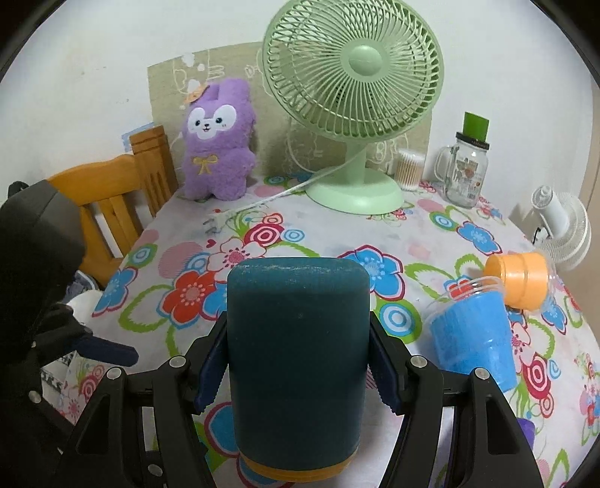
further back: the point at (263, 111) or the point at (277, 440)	point at (263, 111)
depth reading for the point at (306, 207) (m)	0.351
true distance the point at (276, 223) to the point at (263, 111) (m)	0.247
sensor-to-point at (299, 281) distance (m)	0.081
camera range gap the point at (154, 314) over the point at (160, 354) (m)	0.033
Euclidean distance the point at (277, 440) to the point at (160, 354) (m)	0.139
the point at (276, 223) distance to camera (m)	0.314
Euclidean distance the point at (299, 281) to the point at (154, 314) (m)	0.190
